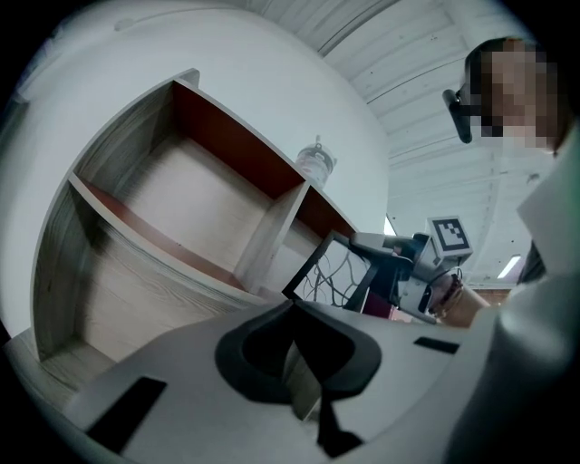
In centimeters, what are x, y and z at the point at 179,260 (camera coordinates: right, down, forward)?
(-12.1, 3.0, 12.4)

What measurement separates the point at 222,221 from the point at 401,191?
2431 mm

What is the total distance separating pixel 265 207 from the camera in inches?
12.92

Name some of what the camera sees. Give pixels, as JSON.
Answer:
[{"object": "shelf", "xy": [164, 246]}]

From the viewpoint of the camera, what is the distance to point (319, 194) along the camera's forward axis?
25.1cm

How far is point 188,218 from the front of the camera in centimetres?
23.5

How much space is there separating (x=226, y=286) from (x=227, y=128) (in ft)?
0.798

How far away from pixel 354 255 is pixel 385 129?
1.798 metres

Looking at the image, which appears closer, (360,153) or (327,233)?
(327,233)

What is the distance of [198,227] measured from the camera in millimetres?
244

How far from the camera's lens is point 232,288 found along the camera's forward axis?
0.153 m

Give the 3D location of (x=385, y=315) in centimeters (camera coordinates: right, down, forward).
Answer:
(32.8, 28.8, 37.7)

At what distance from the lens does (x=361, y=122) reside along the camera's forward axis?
754mm

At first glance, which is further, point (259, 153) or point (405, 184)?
point (405, 184)

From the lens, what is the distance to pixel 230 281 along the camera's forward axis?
179 mm

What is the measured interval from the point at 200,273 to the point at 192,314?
175 millimetres

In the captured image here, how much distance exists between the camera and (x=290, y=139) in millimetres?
385

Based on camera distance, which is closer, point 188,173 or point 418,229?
point 188,173
